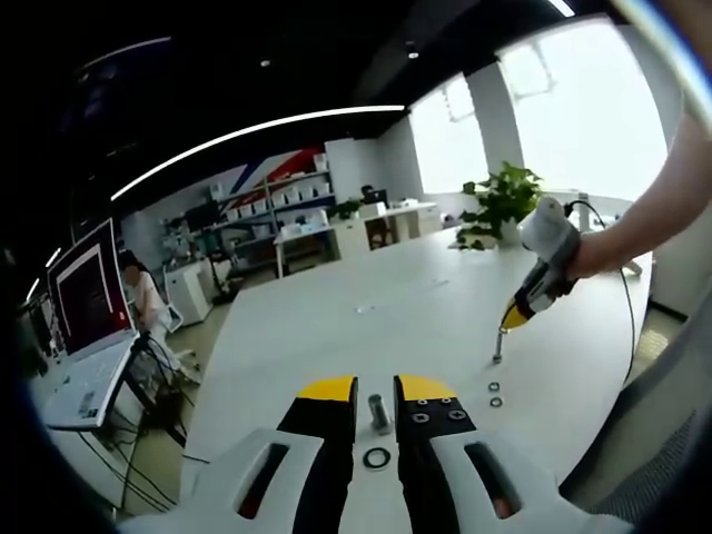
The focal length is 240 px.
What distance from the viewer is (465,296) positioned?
57.3 cm

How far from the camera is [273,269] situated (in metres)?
4.513

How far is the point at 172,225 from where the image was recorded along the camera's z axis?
348.9cm

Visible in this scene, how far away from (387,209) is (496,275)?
311.7cm

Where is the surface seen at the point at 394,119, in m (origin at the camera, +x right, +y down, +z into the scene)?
(0.531, -3.409, 4.490)

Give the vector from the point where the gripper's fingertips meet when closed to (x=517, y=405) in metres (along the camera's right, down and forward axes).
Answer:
(0.207, 0.135, 0.116)

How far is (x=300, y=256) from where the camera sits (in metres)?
4.870

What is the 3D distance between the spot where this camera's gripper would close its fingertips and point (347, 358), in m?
0.340

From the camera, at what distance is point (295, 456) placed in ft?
0.163

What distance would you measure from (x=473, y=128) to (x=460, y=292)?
3121 mm

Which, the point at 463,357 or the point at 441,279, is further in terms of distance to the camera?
the point at 441,279

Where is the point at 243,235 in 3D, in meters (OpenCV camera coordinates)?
(-3.035, -0.860, 4.980)

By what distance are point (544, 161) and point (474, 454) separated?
2.751m

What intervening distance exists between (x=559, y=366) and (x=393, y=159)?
18.377 feet

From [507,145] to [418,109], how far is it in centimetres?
226.7

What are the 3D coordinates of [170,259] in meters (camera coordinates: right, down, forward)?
(-3.959, -0.232, 3.412)

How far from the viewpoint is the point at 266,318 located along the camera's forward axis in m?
0.682

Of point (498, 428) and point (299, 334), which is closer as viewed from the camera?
point (498, 428)

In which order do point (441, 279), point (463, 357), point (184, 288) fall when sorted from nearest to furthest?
point (463, 357), point (441, 279), point (184, 288)

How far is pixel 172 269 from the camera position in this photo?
10.791 ft

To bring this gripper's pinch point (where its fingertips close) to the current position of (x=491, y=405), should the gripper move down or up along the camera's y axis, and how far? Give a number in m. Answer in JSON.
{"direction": "down", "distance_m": 0.137}

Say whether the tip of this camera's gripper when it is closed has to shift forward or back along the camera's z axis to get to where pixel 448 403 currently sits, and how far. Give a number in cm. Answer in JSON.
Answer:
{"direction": "back", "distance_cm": 4.9}

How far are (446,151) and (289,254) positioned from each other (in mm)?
3758

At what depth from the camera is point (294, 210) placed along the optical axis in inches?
204.85

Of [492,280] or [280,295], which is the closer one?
[492,280]

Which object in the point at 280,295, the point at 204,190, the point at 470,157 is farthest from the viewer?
the point at 204,190

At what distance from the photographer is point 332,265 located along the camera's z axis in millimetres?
1125
